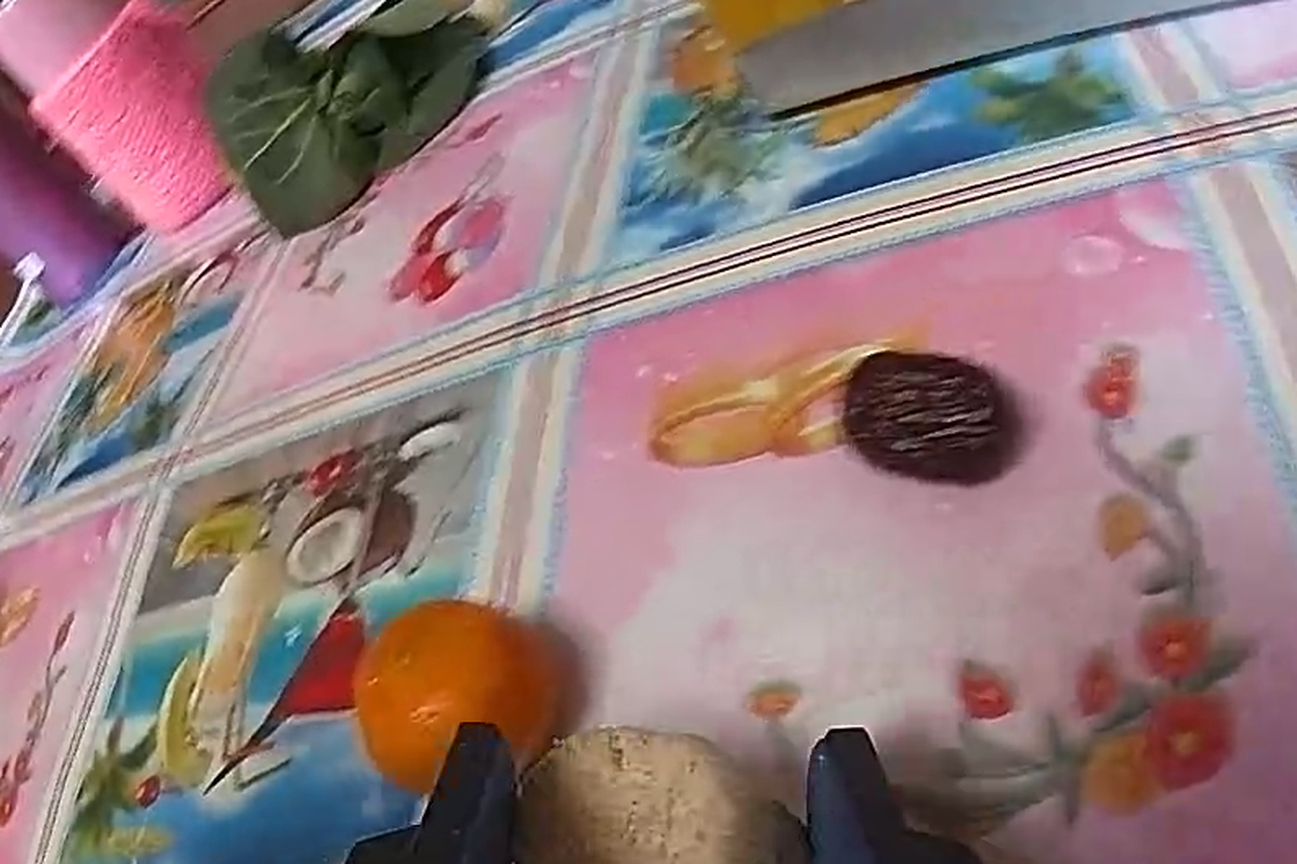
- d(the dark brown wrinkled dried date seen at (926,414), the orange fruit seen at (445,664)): 8cm
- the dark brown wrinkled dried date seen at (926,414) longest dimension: 3cm
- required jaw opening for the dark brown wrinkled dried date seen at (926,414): 2cm
